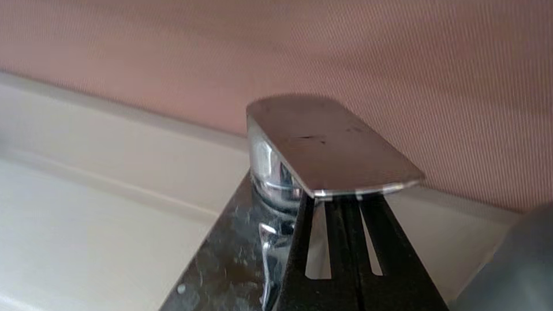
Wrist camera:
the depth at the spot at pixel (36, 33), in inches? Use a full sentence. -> In camera coordinates, the spot at pixel (36, 33) has a depth of 11.4 in.
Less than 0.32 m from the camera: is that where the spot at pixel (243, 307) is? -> yep
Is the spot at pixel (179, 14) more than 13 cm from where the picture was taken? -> yep
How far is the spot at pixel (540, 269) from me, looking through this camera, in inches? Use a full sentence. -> The z-distance from the camera to the spot at pixel (540, 269) is 5.2 in.
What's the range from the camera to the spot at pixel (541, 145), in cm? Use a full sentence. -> The spot at pixel (541, 145) appears at a camera distance of 19.6 cm.
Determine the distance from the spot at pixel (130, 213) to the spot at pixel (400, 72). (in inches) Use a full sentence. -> The Euclidean distance from the spot at pixel (130, 213) to the spot at pixel (400, 72) measures 9.6 in.
